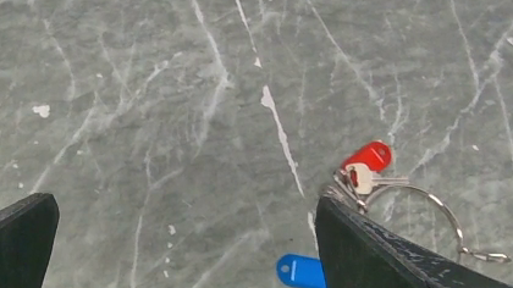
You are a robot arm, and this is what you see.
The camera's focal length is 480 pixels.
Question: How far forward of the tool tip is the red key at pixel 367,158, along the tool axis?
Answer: about 15.6 cm

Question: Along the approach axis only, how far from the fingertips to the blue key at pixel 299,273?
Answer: about 6.4 cm

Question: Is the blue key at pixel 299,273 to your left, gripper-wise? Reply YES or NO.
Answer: NO

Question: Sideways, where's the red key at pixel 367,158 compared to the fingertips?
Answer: right by 12.5 cm

